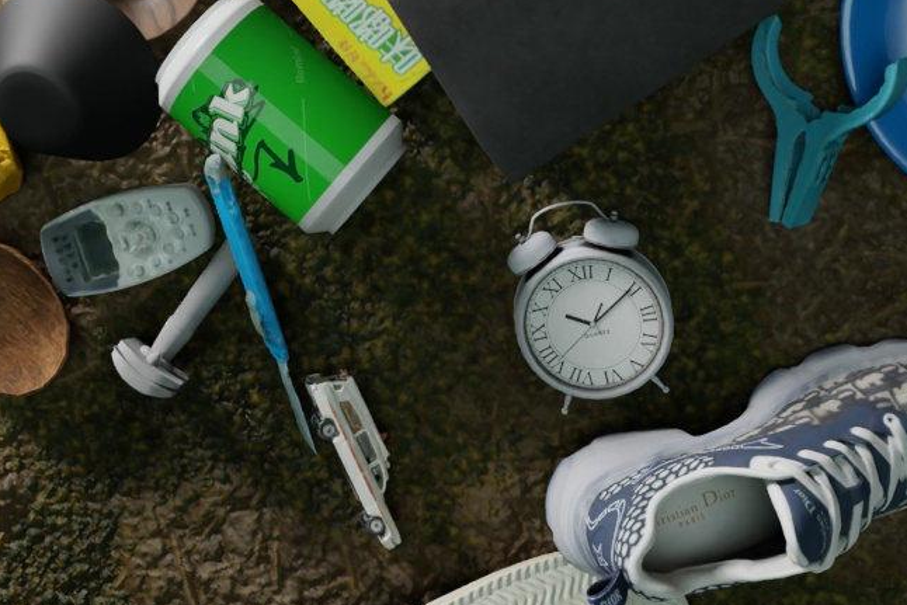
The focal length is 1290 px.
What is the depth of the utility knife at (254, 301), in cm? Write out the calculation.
Edges: (213, 152), (311, 451)
Actual size across the view ≈ 19.4 cm
Apparent size = √((311 − 213)² + (451 − 152)²) = 315 px
Distance = focal length × actual size ÷ apparent size = 1290 × 19.4 ÷ 315 = 79.4 cm
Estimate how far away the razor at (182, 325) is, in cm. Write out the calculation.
Edges: (123, 380), (237, 270)
Actual size across the view ≈ 10.0 cm
Apparent size = √((237 − 123)² + (380 − 270)²) = 158 px
Distance = focal length × actual size ÷ apparent size = 1290 × 10.0 ÷ 158 = 81.6 cm
